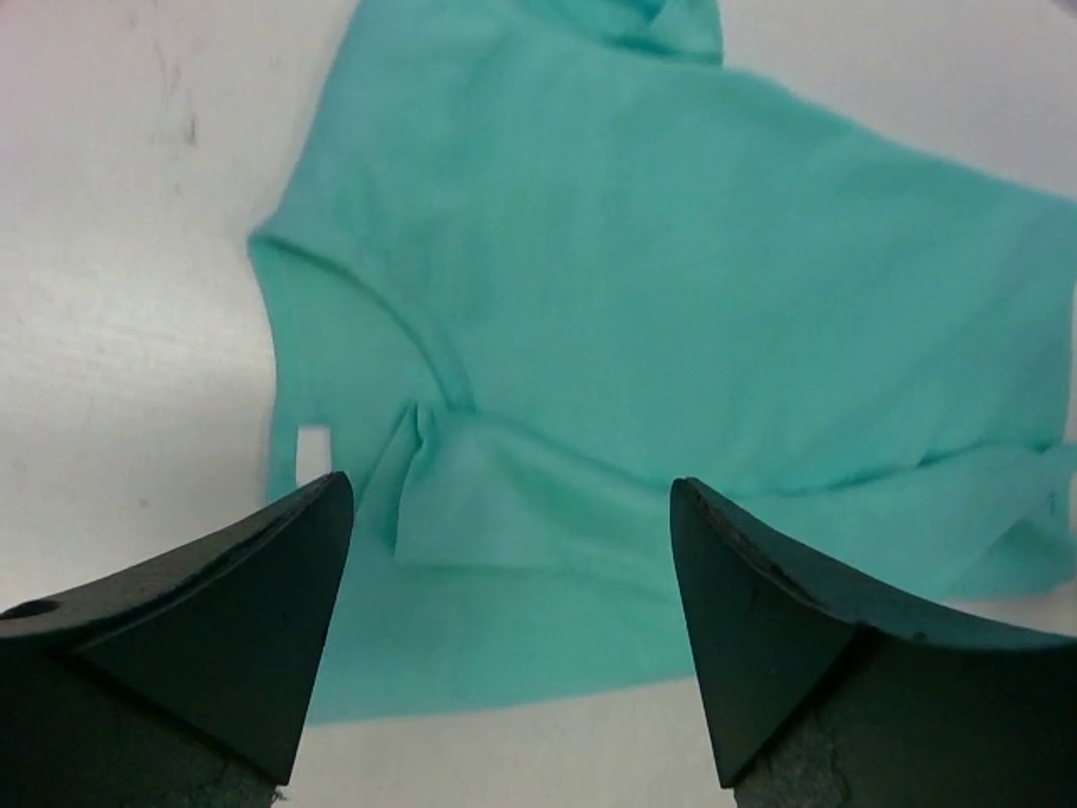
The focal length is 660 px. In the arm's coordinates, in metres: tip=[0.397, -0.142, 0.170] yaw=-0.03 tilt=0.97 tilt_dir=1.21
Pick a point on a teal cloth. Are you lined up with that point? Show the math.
Teal cloth: at (578, 268)
Spot straight below the gripper: (375, 452)
Gap right in the image ≈ 0.096 m
Gap up in the image ≈ 0.089 m
Image right, in the arm's axes = (cos(yaw), sin(yaw)) = (cos(-0.03), sin(-0.03)) = (1.000, -0.030)
Image up, in the arm's axes = (-sin(yaw), cos(yaw)) = (0.030, 1.000)
Move = gap right × image right + gap up × image up = 0.096 × (1.000, -0.030) + 0.089 × (0.030, 1.000) = (0.099, 0.086) m
Goal = tip + move = (0.397, -0.142) + (0.099, 0.086) = (0.496, -0.056) m
Distance to move = √(0.099² + 0.086²) = 0.131 m
Lined up (within 0.02 m)? 0.131 ≥ 0.02, so no
